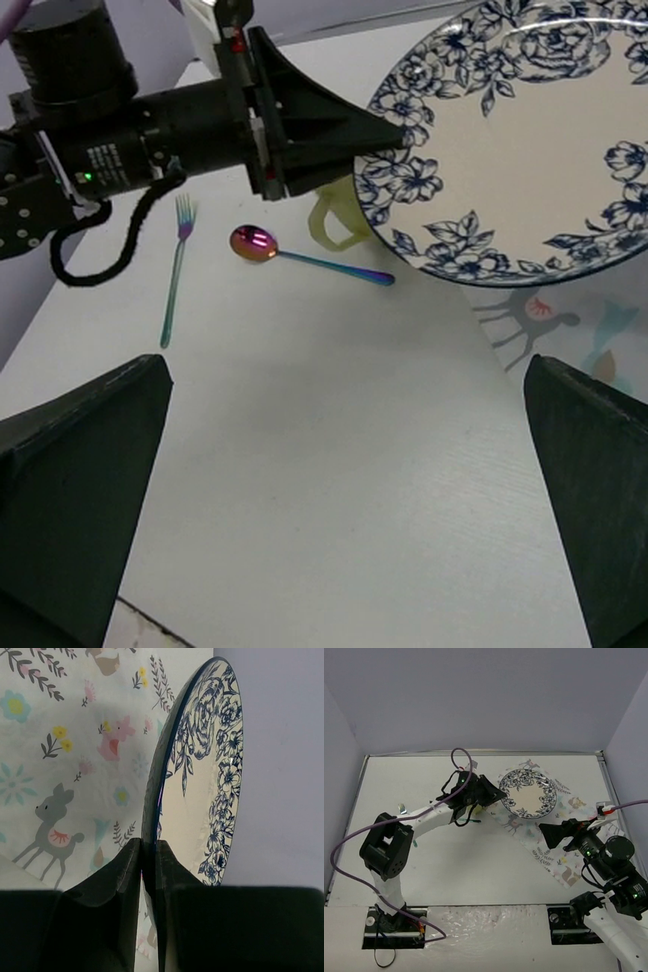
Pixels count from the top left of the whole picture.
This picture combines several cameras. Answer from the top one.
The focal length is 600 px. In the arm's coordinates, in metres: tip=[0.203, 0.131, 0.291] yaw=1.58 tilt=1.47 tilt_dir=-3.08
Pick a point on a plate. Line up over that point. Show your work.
Plate: pixel (568, 126)
Spot straight below the gripper: (572, 555)
Offset right in the image ≈ 0.068 m
Offset up in the image ≈ 0.199 m
Image right, in the arm's axes = (cos(yaw), sin(yaw)) = (cos(1.58), sin(1.58)) = (-0.009, 1.000)
Image up, in the arm's axes = (-sin(yaw), cos(yaw)) = (-1.000, -0.009)
Move = offset right × image right + offset up × image up = 0.068 × (-0.009, 1.000) + 0.199 × (-1.000, -0.009) = (-0.200, 0.066) m
Target = tip + move = (0.203, 0.131) + (-0.200, 0.066) = (0.003, 0.197) m
Distance to move = √((-0.200)² + 0.066²) = 0.211 m
Already lined up (within 0.02 m)? 0.211 ≥ 0.02, so no
